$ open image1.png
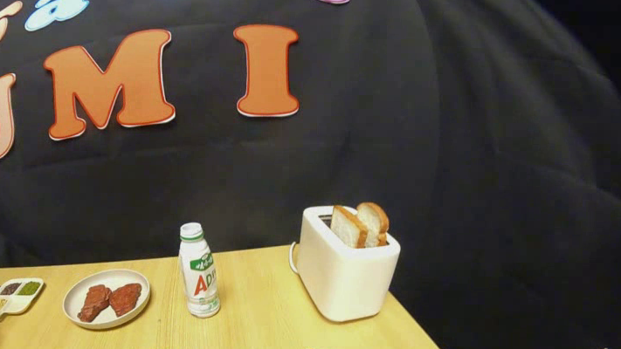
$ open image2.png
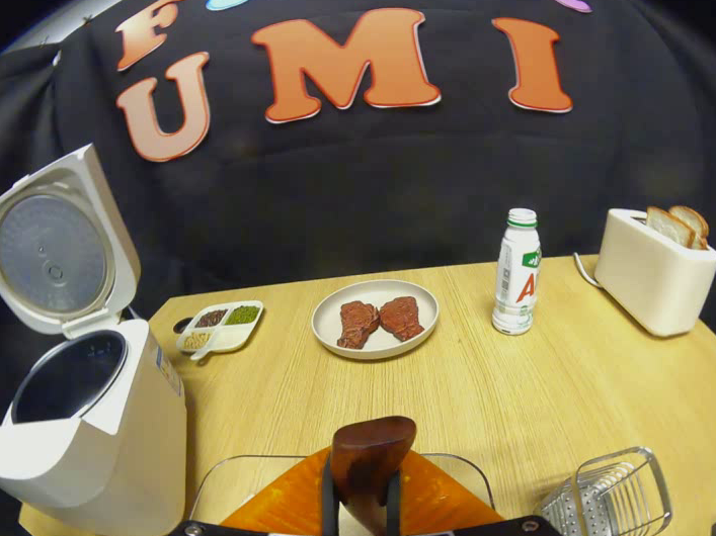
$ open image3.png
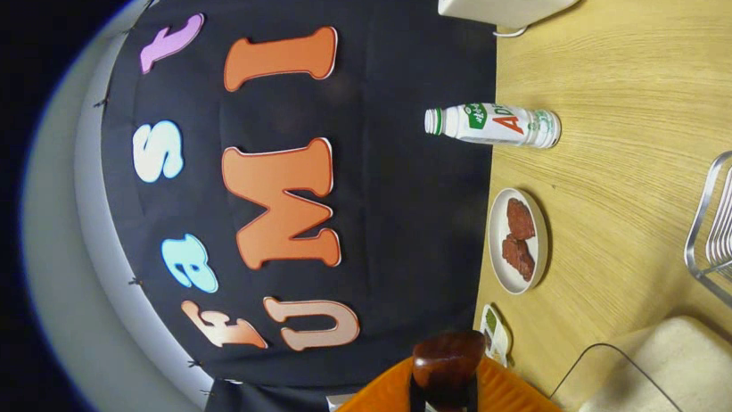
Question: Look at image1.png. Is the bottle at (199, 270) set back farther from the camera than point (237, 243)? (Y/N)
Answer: N

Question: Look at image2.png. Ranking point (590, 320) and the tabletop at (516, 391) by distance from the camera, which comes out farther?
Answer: Farther: point (590, 320)

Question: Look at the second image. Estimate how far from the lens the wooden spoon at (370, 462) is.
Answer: Maybe 3.6 inches.

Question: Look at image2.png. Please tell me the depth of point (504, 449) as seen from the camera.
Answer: 10.0 inches or so.

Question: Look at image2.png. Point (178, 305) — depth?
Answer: Close to 29.6 inches.

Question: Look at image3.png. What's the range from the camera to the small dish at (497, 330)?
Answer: Roughly 22.7 inches from the viewpoint.

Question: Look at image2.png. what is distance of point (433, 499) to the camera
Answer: Approximately 3.1 inches.

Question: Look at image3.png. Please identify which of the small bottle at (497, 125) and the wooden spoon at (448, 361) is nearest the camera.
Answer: The wooden spoon sits closer.

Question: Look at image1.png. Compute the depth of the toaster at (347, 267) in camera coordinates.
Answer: Roughly 16.1 inches from the viewpoint.

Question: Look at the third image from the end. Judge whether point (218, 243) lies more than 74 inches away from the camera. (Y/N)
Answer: N

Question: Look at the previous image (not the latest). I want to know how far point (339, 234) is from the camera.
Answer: The depth is 31.4 inches.

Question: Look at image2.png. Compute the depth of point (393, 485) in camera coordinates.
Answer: The camera is 3.5 inches from point (393, 485).

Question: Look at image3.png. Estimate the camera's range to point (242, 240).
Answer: Close to 32.1 inches.

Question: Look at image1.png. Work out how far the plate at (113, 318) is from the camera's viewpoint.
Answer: Looks like 14.5 inches.

